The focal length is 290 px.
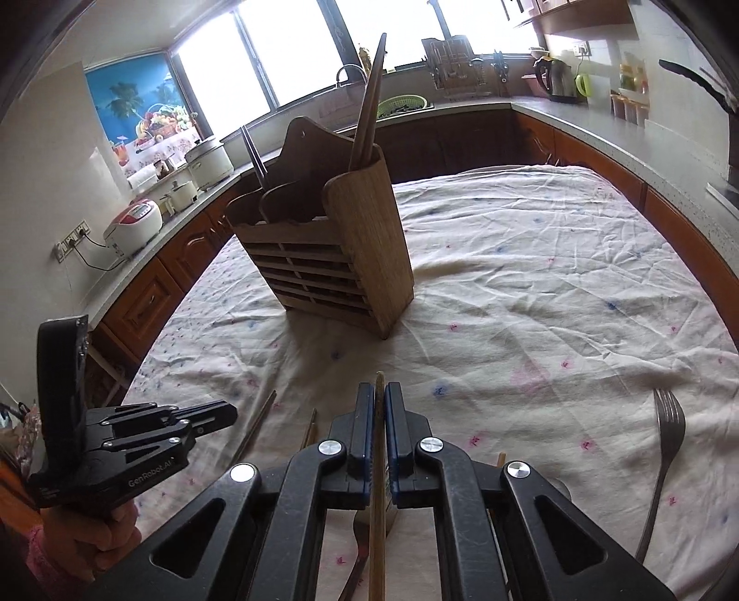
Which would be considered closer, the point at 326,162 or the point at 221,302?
the point at 326,162

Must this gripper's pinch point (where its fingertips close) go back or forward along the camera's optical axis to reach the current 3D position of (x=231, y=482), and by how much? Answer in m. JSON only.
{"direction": "back", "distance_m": 0.072}

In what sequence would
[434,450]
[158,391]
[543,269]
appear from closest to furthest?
[434,450] < [543,269] < [158,391]

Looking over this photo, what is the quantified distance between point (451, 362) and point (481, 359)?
23 millimetres

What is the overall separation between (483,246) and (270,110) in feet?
7.191

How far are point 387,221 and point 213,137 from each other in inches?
71.71

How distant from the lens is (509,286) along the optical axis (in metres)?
0.240

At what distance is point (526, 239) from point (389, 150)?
111.9 centimetres

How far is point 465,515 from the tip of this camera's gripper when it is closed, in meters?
0.083

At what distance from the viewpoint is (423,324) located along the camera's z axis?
0.242 metres

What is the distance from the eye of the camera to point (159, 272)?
0.890 metres

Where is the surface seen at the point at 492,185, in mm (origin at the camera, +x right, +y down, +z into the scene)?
(183, -207, 386)

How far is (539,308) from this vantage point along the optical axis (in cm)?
21.3

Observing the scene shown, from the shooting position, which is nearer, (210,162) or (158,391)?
(158,391)

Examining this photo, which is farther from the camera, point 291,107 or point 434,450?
point 291,107

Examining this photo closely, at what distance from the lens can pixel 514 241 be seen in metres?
0.282

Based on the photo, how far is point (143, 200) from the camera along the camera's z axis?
93.9 cm

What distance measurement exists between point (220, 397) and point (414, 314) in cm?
21.2

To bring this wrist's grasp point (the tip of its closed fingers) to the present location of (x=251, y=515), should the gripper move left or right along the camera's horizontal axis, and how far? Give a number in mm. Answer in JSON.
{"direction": "left", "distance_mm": 31}

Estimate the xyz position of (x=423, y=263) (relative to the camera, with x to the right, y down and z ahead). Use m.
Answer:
(0.051, -0.058, 0.296)

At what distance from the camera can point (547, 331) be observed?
19.6 centimetres

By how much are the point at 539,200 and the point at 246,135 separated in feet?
1.260

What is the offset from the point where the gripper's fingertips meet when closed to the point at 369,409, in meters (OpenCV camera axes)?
(-0.003, -0.004, -0.031)

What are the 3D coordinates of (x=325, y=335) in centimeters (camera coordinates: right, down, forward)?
(-4.7, 1.7, 26.7)

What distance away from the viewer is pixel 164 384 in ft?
0.975

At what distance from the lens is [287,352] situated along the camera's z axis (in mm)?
268

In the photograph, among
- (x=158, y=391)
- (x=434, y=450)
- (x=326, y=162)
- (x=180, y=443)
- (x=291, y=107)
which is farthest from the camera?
(x=291, y=107)
